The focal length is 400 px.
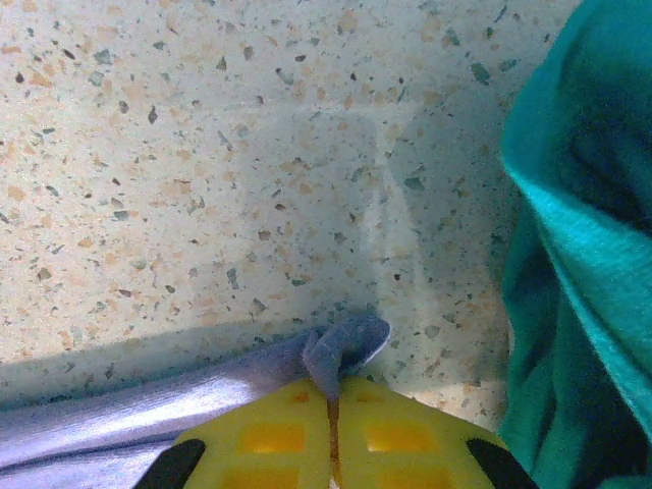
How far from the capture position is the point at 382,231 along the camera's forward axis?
0.290 ft

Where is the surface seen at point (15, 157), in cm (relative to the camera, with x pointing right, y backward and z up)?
(-6.4, -8.1, 1.9)

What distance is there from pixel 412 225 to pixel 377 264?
0.012 meters

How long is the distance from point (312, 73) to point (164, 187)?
0.039 meters

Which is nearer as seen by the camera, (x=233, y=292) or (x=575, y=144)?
(x=575, y=144)

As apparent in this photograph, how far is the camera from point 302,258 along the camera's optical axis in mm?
89

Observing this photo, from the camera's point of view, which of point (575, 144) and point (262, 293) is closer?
point (575, 144)

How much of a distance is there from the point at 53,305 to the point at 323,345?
0.199 ft

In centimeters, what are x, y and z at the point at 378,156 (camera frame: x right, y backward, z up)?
(1.1, -8.5, 2.0)

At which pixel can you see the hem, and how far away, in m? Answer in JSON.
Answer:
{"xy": [346, 341], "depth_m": 0.089}

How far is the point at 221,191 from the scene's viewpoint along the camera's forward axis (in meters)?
0.085

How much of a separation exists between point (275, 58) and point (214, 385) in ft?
0.235

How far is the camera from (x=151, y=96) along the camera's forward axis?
80mm

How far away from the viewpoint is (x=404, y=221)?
0.289 feet

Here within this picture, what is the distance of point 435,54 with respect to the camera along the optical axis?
0.081 m

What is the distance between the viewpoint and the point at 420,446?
0.063 m

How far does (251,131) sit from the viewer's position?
83mm
